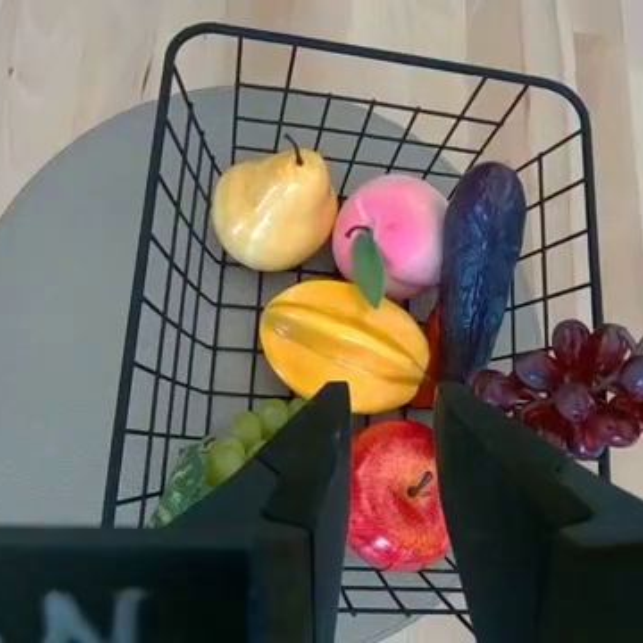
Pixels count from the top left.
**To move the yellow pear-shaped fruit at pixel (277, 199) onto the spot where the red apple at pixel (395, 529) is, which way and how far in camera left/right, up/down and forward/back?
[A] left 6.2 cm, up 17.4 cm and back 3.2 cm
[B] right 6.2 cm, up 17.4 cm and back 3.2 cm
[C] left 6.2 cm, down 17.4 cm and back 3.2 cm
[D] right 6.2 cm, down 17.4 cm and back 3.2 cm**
[D]

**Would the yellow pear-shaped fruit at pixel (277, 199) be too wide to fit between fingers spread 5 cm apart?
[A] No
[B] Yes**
[B]

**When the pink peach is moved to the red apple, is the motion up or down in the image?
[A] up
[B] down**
[B]

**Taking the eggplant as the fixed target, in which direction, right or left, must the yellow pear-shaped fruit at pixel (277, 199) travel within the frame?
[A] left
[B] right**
[B]

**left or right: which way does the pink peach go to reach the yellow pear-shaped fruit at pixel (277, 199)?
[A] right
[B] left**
[B]

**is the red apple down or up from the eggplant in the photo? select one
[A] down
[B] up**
[A]

